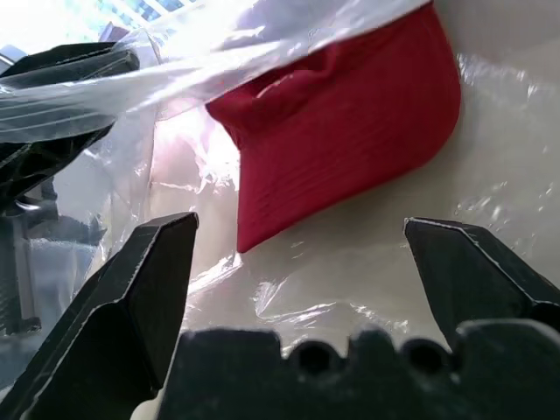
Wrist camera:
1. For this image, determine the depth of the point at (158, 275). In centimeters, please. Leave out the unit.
6.9
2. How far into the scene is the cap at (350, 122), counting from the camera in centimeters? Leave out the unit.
15.1
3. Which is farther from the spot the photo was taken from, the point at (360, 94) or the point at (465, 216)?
point at (360, 94)
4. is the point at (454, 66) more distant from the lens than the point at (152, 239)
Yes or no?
yes
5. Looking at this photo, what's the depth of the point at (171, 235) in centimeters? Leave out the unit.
7.8
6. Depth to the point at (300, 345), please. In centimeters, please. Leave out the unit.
5.9
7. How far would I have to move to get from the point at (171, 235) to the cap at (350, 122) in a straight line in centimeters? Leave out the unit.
10.2
